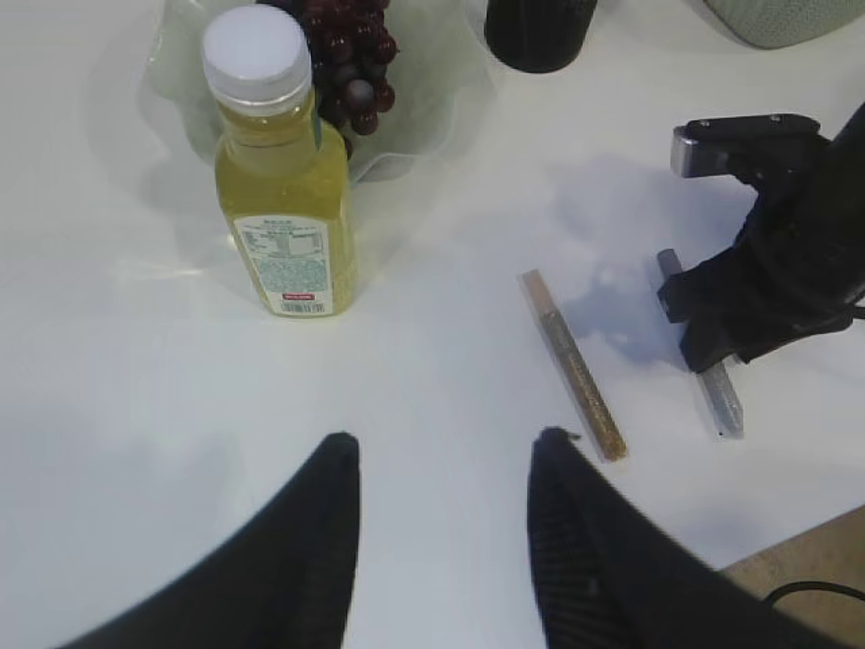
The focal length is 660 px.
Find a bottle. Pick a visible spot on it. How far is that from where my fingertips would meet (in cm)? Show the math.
Where the fingertips would meet: at (445, 477), depth ≈ 12.0 cm
Bottle: at (280, 158), depth ≈ 28.9 cm
Forward = object depth − fingertip depth = 28.9 − 12.0 = 16.9 cm
Right of the fingertips ≈ -6.8 cm
Down from the fingertips ≈ -9.4 cm
Total distance = √(forward² + right² + down²) = √(16.9² + (-6.8)² + (-9.4)²) = 20.5 cm
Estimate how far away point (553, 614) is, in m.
0.101
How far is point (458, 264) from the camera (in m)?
0.447
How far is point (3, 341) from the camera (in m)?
0.405
